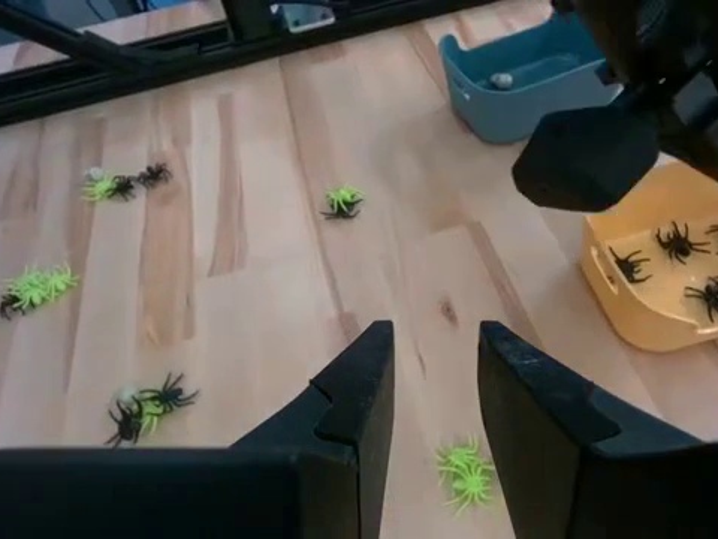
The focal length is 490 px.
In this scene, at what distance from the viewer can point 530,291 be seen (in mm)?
319

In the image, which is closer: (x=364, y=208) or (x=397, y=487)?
(x=397, y=487)

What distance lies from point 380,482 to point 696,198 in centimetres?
32.8

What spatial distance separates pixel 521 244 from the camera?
0.341 m

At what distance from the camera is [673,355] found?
0.907ft

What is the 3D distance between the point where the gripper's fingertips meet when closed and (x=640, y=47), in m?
0.176

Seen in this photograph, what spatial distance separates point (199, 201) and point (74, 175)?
0.144 meters

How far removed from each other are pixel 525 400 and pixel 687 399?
0.824 feet

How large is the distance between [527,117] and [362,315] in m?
0.204

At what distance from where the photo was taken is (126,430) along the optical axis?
0.312 meters

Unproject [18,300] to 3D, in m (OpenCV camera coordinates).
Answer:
(-0.259, 0.023, 0.391)

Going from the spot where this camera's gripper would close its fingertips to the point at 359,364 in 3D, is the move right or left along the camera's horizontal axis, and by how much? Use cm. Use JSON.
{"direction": "left", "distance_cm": 1.9}

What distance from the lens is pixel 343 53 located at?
1.722 feet

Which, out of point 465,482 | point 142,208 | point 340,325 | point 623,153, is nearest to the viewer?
point 623,153

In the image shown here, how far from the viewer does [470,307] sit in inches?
12.60

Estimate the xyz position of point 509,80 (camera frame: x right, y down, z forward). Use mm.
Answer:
(138, -174, 434)

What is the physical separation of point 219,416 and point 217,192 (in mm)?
200

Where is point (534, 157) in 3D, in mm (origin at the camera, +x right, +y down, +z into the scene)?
(81, -52, 219)

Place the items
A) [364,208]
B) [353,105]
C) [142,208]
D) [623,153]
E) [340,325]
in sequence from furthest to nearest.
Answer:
[353,105]
[142,208]
[364,208]
[340,325]
[623,153]

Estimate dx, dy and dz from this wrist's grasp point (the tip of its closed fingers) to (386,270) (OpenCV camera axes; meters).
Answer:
(0.001, -0.017, 0.242)

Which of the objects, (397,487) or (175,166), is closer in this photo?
(397,487)

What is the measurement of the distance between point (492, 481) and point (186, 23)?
0.632m

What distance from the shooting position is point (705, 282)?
293 mm

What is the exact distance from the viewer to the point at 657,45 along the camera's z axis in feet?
0.630

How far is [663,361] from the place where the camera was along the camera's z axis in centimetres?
27.5

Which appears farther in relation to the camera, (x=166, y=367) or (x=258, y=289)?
(x=258, y=289)

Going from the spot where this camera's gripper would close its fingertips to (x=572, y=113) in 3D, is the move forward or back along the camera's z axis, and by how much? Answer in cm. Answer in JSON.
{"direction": "forward", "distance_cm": 10.7}
